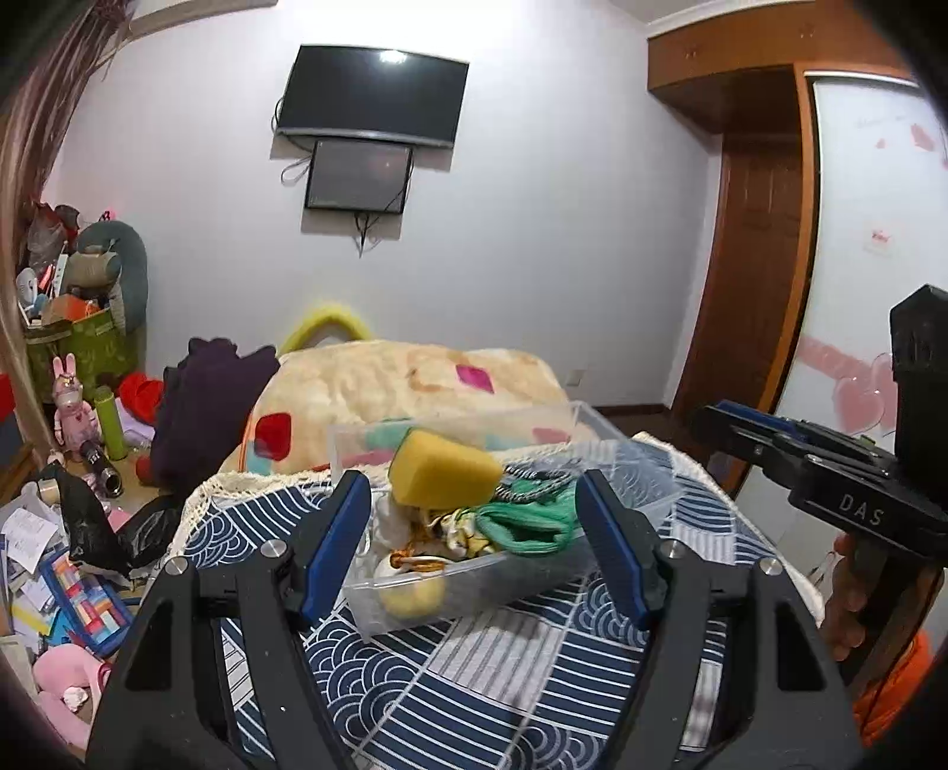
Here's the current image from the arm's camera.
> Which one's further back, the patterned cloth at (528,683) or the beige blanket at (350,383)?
the beige blanket
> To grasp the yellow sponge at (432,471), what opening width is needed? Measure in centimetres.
around 4.1 cm
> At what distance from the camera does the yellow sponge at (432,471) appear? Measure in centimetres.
around 19.5 cm
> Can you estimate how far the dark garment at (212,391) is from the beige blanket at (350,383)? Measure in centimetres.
around 28.9 cm
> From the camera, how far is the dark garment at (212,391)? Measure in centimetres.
around 57.3 cm
